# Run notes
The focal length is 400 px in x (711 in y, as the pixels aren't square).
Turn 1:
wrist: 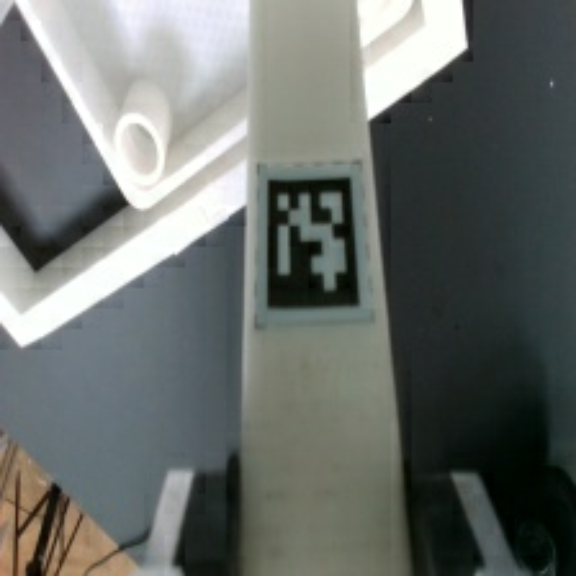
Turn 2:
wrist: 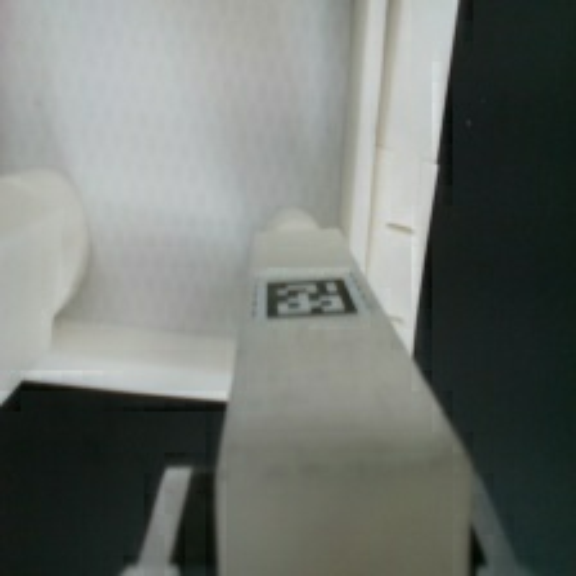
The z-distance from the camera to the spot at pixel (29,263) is 134 millimeters.
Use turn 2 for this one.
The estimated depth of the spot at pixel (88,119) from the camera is 167 millimeters.
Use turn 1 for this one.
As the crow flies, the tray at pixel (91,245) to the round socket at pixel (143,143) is 86 millimeters.
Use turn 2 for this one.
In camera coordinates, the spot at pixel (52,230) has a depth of 147 millimeters.
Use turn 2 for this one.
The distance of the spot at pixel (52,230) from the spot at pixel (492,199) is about 182 millimeters.
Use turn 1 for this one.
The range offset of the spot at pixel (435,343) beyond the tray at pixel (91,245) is 58 millimeters.
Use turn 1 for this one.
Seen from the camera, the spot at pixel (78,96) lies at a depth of 270 millimeters.
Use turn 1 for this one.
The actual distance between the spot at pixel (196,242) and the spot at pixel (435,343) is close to 237 millimeters.
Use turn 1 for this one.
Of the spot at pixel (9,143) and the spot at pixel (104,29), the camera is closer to the spot at pixel (104,29).
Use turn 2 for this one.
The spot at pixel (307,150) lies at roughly 175 millimeters from the camera.
